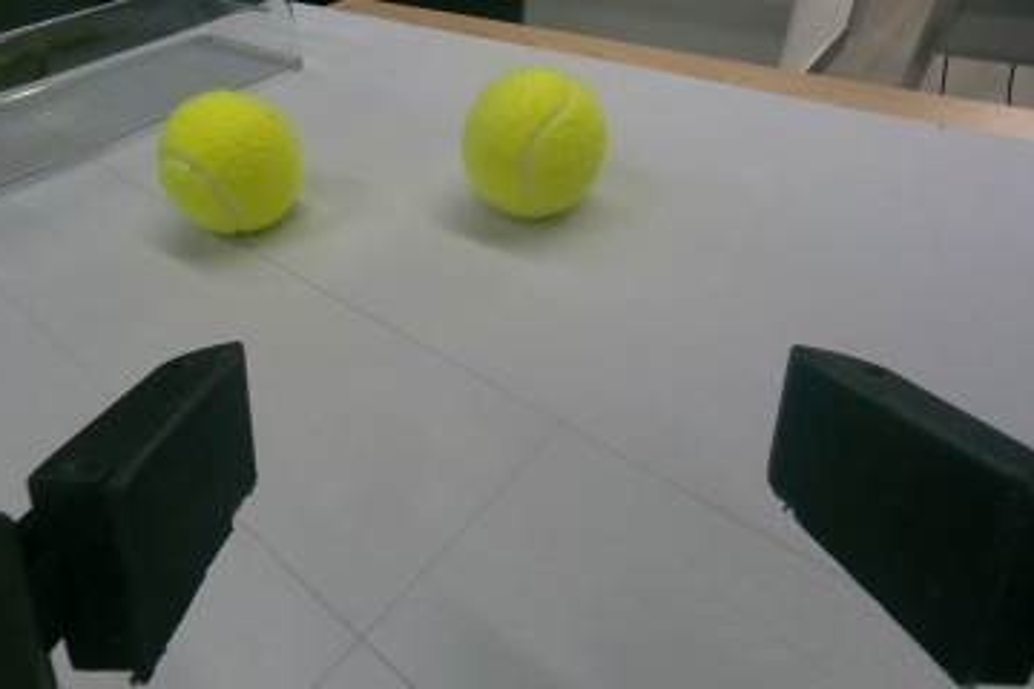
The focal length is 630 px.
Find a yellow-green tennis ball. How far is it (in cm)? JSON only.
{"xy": [228, 142], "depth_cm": 27.3}
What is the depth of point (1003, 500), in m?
0.062
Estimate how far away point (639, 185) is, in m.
0.319
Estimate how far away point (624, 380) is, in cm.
22.4
